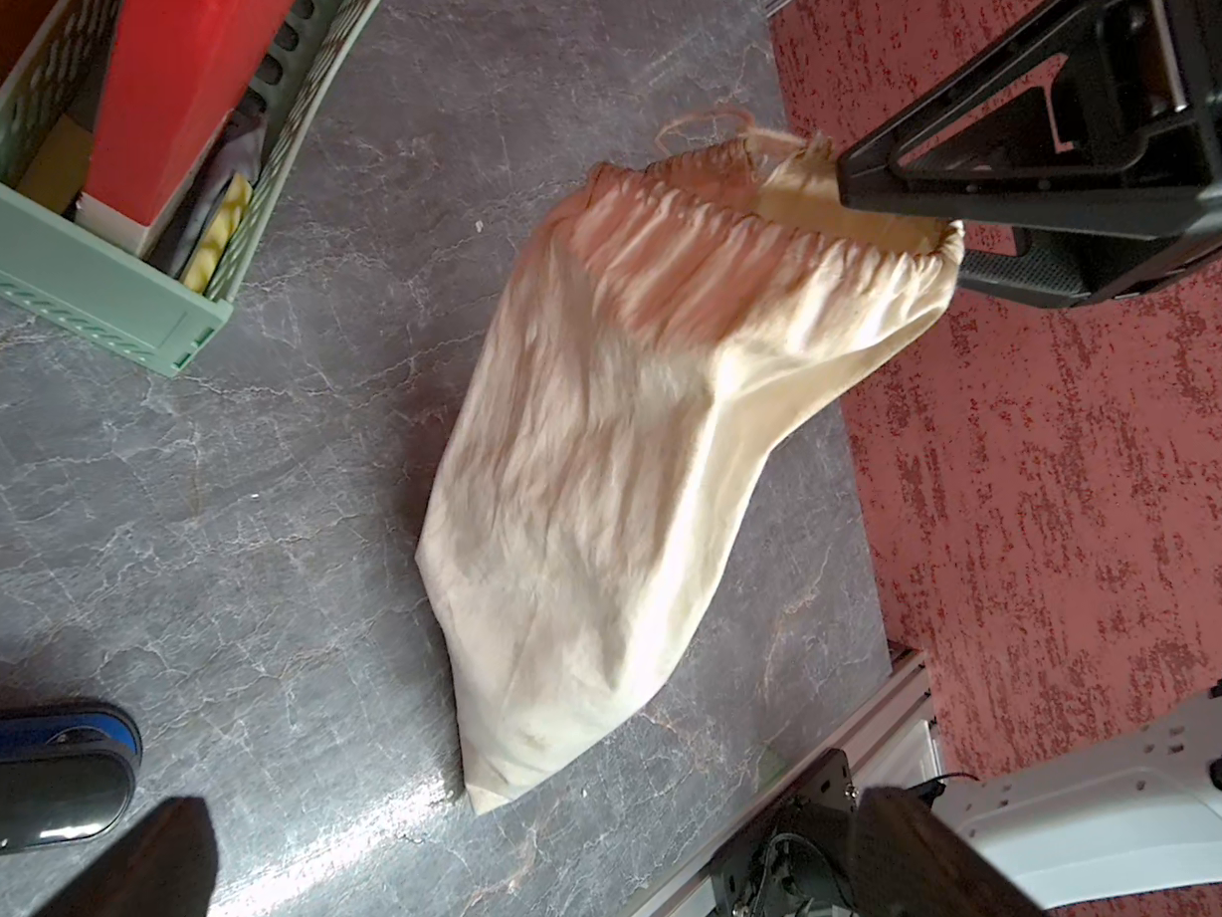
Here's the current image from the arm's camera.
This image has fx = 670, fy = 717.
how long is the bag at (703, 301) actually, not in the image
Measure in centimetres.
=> roughly 25.1 centimetres
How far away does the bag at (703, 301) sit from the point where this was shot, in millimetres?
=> roughly 202 millimetres
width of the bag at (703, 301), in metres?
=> roughly 0.129 metres
